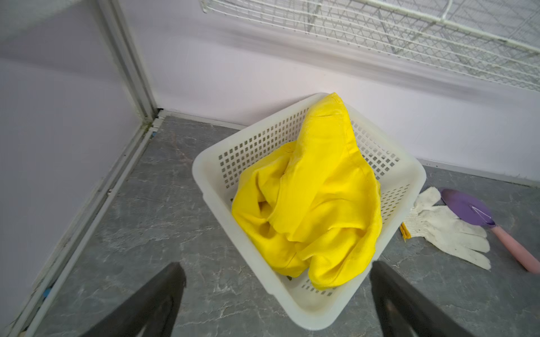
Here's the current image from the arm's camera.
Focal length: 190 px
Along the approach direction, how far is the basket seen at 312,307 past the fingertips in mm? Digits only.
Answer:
66
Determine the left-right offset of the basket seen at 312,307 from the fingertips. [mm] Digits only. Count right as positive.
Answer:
47
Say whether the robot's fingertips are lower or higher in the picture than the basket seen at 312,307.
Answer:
higher
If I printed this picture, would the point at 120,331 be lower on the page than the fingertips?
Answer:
yes
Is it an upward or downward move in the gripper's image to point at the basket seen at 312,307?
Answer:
down
